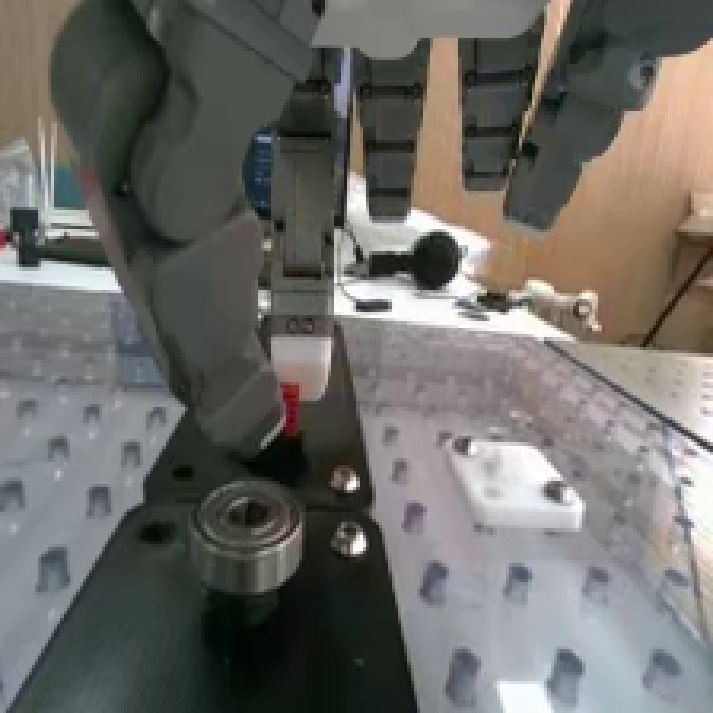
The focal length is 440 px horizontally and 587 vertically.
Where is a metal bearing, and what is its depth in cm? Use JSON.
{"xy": [249, 536], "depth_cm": 8.6}
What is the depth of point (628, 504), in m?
0.16
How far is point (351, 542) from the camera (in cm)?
11.2
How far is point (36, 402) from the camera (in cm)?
17.8
